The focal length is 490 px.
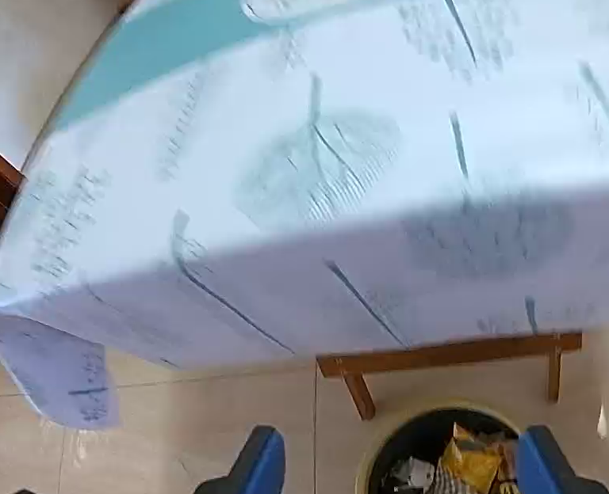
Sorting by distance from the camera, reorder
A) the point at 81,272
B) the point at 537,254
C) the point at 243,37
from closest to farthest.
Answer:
the point at 537,254 → the point at 81,272 → the point at 243,37

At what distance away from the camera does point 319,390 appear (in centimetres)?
90.6

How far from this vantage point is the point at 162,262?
28.1 centimetres

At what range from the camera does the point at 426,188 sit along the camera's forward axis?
22.5 cm

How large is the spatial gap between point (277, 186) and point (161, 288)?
0.325 feet

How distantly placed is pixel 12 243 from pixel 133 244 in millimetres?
192

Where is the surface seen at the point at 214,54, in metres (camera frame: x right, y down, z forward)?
(-0.084, -0.170, 0.401)

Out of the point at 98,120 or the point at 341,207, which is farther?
the point at 98,120

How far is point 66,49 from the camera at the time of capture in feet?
7.96

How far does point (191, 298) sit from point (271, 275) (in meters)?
0.06

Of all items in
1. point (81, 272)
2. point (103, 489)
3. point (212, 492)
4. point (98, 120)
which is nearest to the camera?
point (212, 492)

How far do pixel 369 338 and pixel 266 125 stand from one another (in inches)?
6.39

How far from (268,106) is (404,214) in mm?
139

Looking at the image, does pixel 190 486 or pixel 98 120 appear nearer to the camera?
pixel 98 120

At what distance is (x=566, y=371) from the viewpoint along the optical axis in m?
0.72

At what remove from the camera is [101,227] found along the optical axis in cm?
32.9

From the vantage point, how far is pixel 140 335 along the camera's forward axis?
0.36 m

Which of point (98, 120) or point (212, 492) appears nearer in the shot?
point (212, 492)

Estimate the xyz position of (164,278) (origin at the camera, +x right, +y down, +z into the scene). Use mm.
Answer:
(-86, 17, 288)

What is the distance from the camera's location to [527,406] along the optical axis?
71.6 centimetres

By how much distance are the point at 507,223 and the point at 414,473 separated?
469 mm

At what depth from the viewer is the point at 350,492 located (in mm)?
773

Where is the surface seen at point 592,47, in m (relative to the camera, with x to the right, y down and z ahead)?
(0.162, -0.126, 0.234)
